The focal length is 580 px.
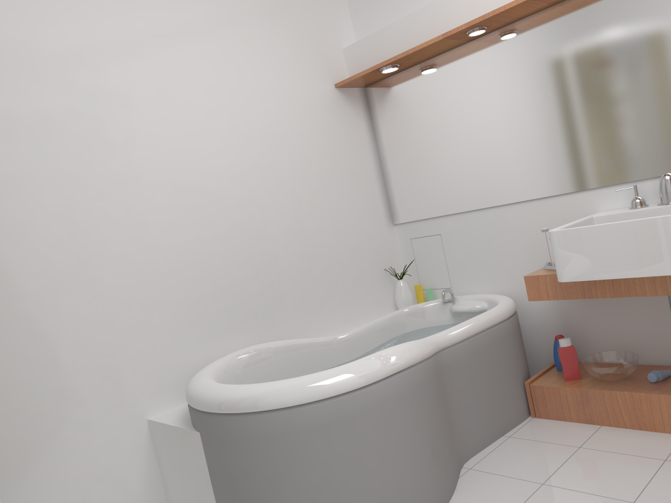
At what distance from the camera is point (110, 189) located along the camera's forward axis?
2.51 metres

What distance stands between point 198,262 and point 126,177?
50 cm

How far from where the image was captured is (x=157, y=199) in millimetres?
2648

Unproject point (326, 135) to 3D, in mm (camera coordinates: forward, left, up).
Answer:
(3403, 52, 681)

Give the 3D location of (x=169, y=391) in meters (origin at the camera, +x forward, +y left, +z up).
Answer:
(2.59, 0.74, -0.63)

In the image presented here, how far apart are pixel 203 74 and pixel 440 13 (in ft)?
4.15

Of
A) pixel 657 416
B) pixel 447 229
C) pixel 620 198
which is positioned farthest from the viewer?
pixel 447 229

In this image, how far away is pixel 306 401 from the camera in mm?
1948

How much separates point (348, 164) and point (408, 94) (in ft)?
1.78

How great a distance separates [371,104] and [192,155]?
1341 millimetres

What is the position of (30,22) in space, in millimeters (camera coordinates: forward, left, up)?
(2354, 1236, 928)

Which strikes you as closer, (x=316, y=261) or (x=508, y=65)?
(x=508, y=65)

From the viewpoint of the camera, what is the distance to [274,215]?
3.09 metres

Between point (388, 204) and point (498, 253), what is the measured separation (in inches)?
31.8

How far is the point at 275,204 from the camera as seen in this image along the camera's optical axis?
10.2 feet

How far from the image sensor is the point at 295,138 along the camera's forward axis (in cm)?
324

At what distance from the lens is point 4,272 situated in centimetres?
220

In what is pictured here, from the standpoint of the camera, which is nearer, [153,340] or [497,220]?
[153,340]

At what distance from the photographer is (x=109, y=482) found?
2379mm

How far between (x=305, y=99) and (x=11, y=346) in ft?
6.47

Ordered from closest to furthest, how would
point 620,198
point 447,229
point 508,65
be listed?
point 620,198 < point 508,65 < point 447,229

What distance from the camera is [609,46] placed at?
260 cm

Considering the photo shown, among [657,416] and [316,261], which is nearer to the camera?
[657,416]
